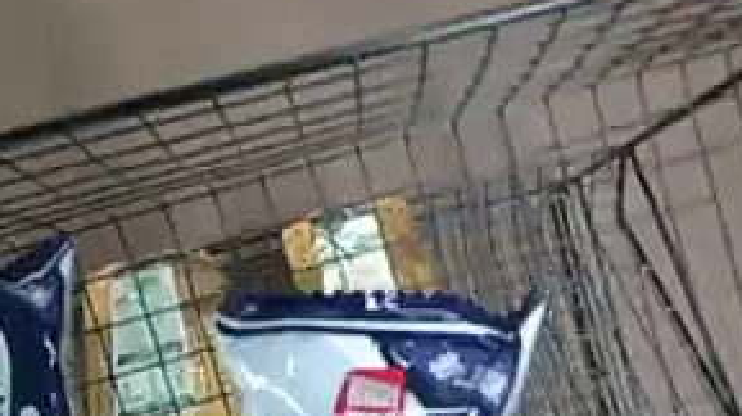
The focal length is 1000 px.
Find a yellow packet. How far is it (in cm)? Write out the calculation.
Pixel: (371, 242)
Opposite edges: (283, 245), (422, 245)
Size in pixels = 422 - 283 = 139 px
Real size ≈ 5.9 cm
Depth = focal length * real size / size in pixels = 1000 * 5.9 / 139 = 42.4 cm
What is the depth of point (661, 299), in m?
0.63
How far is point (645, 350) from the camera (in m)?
0.63
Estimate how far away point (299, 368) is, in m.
0.12
